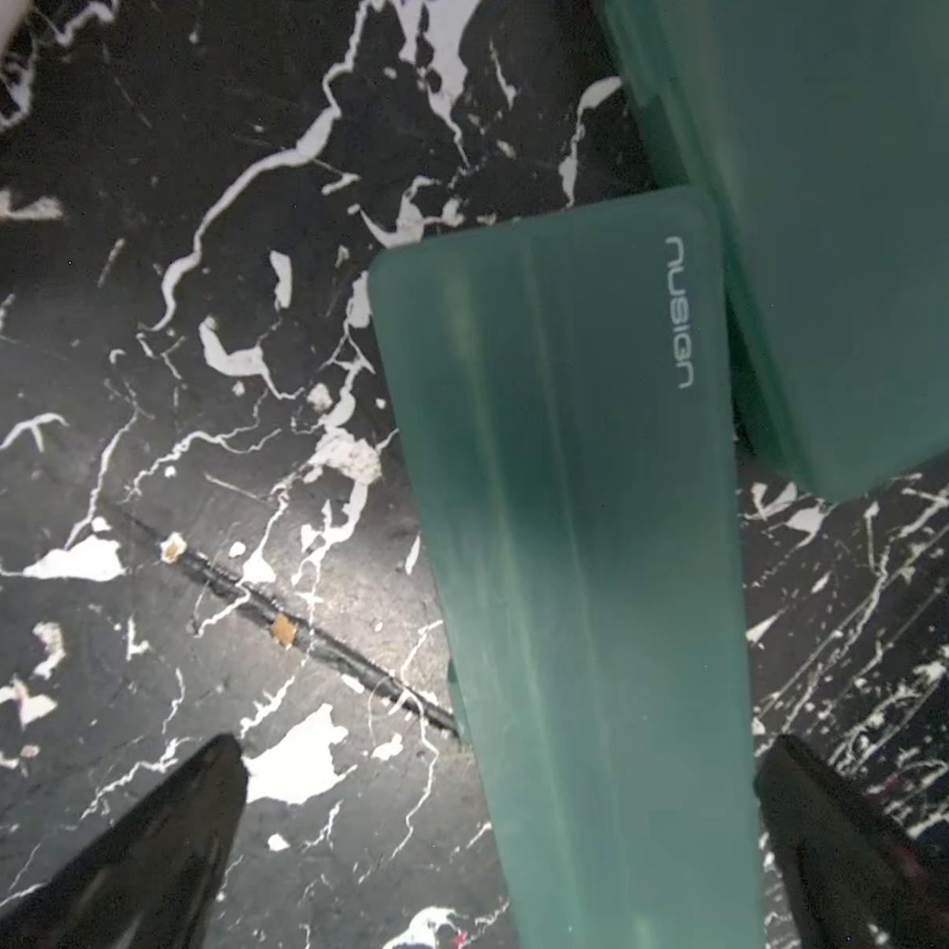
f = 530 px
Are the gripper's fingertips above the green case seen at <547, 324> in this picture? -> No.
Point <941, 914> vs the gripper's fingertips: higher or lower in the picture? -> In the picture, point <941, 914> appears lower than the gripper's fingertips.
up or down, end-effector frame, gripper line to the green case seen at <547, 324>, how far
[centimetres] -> Go 6.5cm up.
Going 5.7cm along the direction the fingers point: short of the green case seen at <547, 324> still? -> No.
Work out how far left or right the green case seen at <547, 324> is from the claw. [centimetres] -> 0.8cm right or so.
